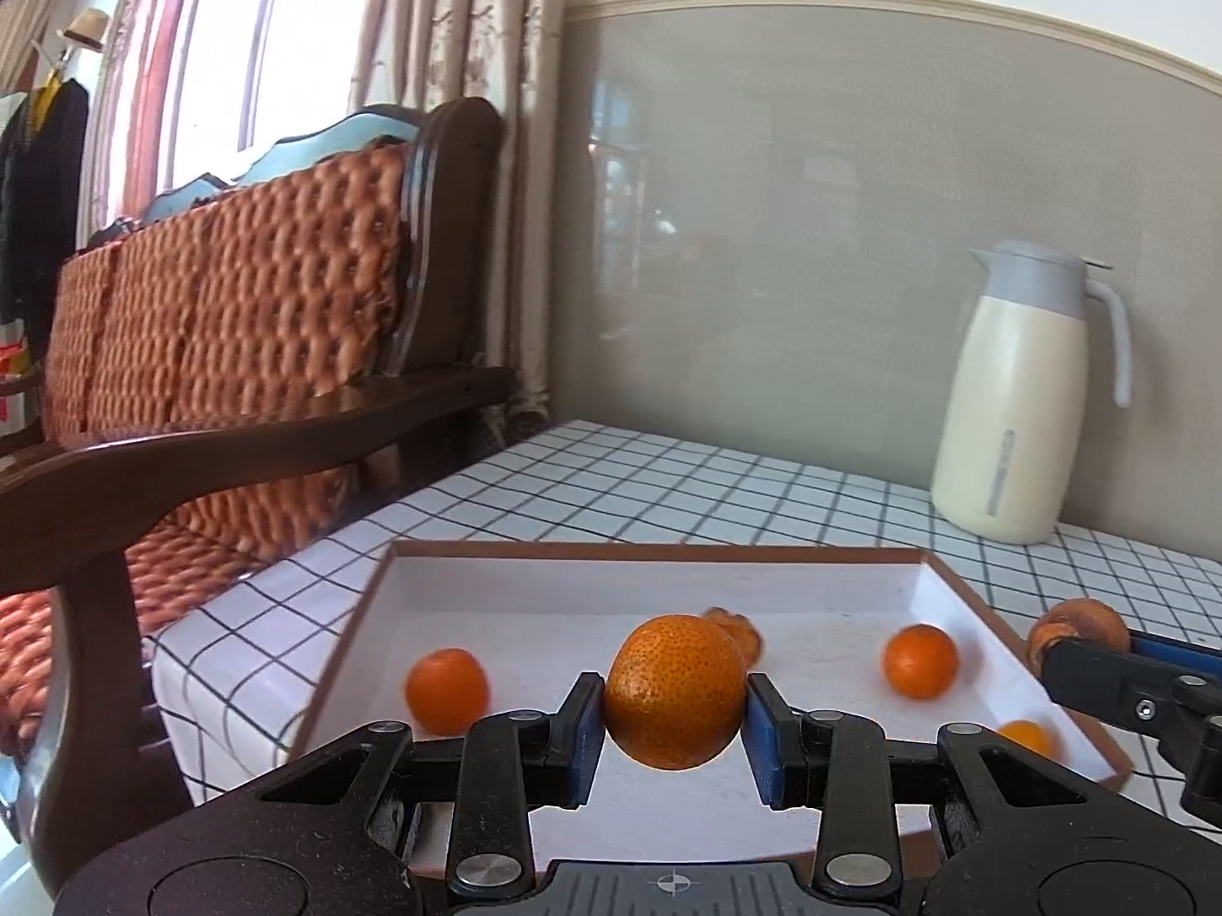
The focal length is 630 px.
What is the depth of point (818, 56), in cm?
54.4
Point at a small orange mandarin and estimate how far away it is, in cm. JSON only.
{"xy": [920, 660], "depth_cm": 30.9}
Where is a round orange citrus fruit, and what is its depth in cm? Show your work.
Pixel: (676, 675)
Edges: (669, 769), (680, 614)
Size in the image = √((680 − 669)² + (769 − 614)²) = 155 px
Actual size ≈ 3.6 cm
Distance = focal length × actual size / size in the image = 630 × 3.6 / 155 = 14.6 cm
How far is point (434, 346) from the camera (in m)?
0.659
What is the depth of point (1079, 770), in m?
0.234
